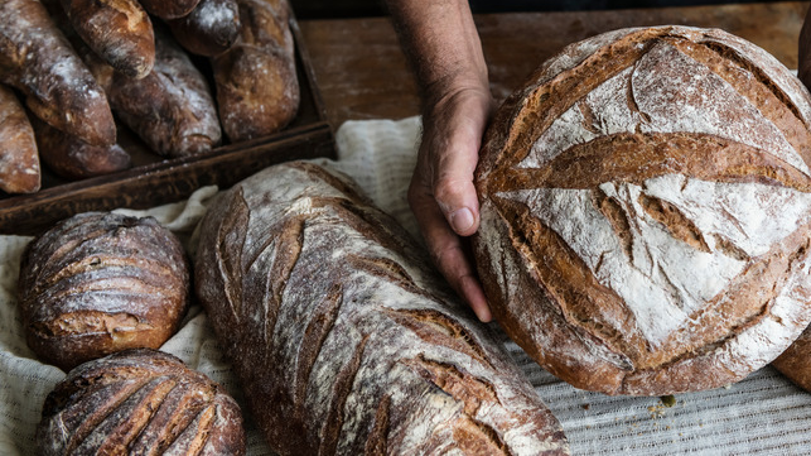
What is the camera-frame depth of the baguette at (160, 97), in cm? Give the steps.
Edges: (112, 70), (191, 156)
True span parallel to the image plane ≈ 9.9 cm
Apparent span = sqrt((191 - 112)^2 + (156 - 70)^2) = 117 px
Focal length ≈ 1440 px
Depth = focal length * true span / apparent span = 1440 * 9.9 / 117 = 121.8 cm
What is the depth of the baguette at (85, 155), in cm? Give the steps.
Edges: (34, 132), (131, 163)
True span parallel to the image plane ≈ 8.5 cm
Apparent span = sqrt((131 - 34)^2 + (163 - 132)^2) = 102 px
Depth = focal length * true span / apparent span = 1440 * 8.5 / 102 = 120.0 cm
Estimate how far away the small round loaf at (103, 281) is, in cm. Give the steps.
Edges: (17, 291), (190, 291)
True span parallel to the image plane ≈ 13.0 cm
Apparent span = 190 - 17 = 173 px
Depth = focal length * true span / apparent span = 1440 * 13.0 / 173 = 108.2 cm
